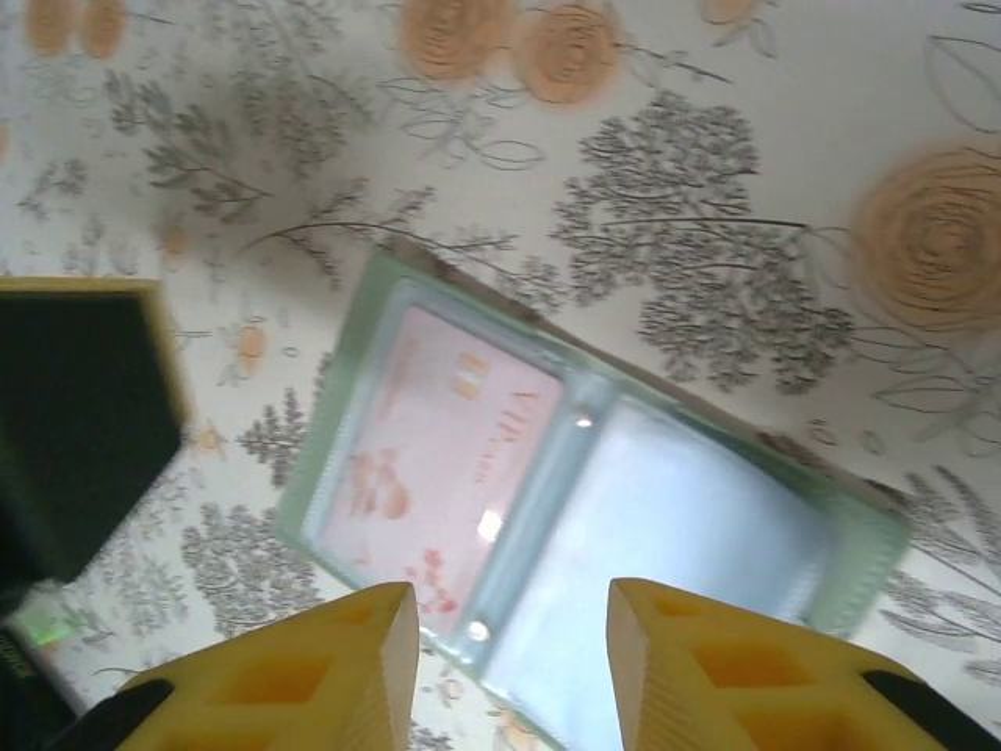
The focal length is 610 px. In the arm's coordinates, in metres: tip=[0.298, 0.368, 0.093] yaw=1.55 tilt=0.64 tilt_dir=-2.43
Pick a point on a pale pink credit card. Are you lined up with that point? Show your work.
Pale pink credit card: at (457, 421)
Where the gripper would land if it went straight down: (634, 515)
Gap right in the picture: about -0.050 m
Gap up in the picture: about 0.024 m
Picture right, in the arm's axes = (cos(yaw), sin(yaw)) = (cos(1.55), sin(1.55)) = (0.021, 1.000)
Picture up, in the arm's axes = (-sin(yaw), cos(yaw)) = (-1.000, 0.021)
Move = gap right * picture right + gap up * picture up = -0.050 * (0.021, 1.000) + 0.024 * (-1.000, 0.021) = (-0.025, -0.049) m
New position = tip + move = (0.298, 0.368) + (-0.025, -0.049) = (0.273, 0.319) m
Length of the move = sqrt((-0.025)^2 + (-0.049)^2) = 0.055 m
Lined up (within 0.02 m)? 0.055 >= 0.02, so no
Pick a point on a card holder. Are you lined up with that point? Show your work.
Card holder: at (485, 462)
Where the gripper would land if it went straight down: (634, 515)
Gap right in the picture: about -0.041 m
Gap up in the picture: about 0.013 m
Picture right, in the arm's axes = (cos(yaw), sin(yaw)) = (cos(1.55), sin(1.55)) = (0.021, 1.000)
Picture up, in the arm's axes = (-sin(yaw), cos(yaw)) = (-1.000, 0.021)
Move = gap right * picture right + gap up * picture up = -0.041 * (0.021, 1.000) + 0.013 * (-1.000, 0.021) = (-0.014, -0.041) m
New position = tip + move = (0.298, 0.368) + (-0.014, -0.041) = (0.284, 0.327) m
Length of the move = sqrt((-0.014)^2 + (-0.041)^2) = 0.043 m
Lined up (within 0.02 m)? 0.043 >= 0.02, so no
